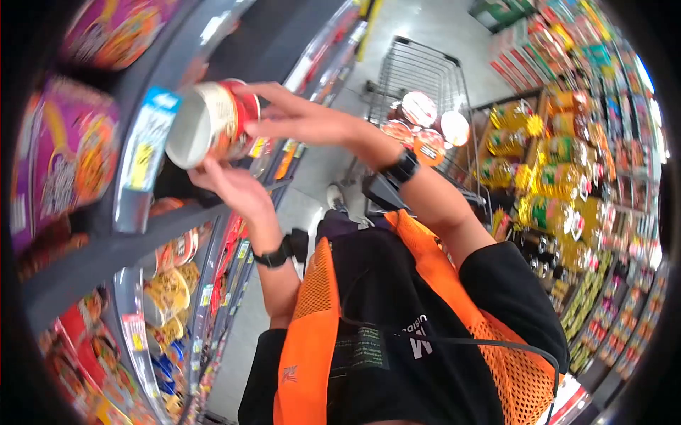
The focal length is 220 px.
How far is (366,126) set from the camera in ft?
0.894

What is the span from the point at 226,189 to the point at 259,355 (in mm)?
295

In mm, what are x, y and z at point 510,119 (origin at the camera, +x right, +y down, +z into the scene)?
(944, -520, 881)

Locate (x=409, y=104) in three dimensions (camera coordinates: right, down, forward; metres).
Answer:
(0.249, -0.407, 0.725)

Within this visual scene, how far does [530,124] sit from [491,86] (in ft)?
2.844

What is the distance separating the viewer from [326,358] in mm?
210

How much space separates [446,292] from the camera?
0.794ft

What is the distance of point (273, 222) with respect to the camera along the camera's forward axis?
340mm

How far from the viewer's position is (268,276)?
0.361m

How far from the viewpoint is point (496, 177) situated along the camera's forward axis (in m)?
0.991

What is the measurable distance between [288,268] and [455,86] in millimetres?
1048

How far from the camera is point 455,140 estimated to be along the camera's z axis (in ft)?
2.527

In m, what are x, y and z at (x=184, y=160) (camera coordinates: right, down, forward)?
(-0.231, -0.074, 0.249)

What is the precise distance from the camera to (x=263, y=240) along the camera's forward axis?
0.328 meters

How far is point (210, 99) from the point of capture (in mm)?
208

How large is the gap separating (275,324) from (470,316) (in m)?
0.368

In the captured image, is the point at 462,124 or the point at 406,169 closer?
the point at 406,169

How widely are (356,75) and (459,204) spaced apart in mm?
1410

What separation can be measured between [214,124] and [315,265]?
0.346 m
